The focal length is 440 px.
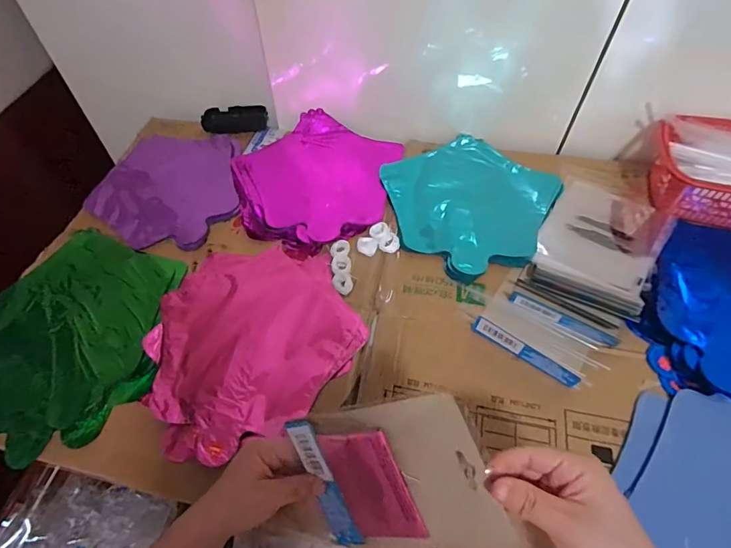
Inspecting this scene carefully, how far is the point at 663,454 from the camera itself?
447 mm

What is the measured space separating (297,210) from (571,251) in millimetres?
358

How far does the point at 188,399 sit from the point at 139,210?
31.5 cm

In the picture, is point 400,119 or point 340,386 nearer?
point 340,386

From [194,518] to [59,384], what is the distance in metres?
0.249

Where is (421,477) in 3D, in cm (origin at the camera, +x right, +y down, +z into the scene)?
(5.0, 18.9, 41.5)

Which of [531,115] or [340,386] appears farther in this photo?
[531,115]

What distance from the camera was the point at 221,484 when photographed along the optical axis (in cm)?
36.6

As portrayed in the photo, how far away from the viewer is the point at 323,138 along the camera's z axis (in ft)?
2.386

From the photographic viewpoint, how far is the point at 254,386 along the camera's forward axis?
46.9cm

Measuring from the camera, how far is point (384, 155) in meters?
0.682

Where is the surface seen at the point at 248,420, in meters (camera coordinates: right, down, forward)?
(-0.123, 0.153, 0.448)

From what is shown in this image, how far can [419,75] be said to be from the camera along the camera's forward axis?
649 mm

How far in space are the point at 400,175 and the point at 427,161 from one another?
51mm

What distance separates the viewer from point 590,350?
50.2 cm

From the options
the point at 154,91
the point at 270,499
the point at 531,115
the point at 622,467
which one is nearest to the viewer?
the point at 270,499

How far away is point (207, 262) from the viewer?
57.2cm

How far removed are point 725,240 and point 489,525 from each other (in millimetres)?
467

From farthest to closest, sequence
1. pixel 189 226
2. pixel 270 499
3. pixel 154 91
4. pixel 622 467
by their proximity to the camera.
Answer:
pixel 154 91, pixel 189 226, pixel 622 467, pixel 270 499

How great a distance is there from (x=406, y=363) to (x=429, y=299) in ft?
0.291

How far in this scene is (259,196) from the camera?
2.091 feet

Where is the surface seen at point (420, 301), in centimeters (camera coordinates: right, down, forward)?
(6.4, 3.3, 54.2)

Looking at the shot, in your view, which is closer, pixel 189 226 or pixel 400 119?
pixel 189 226
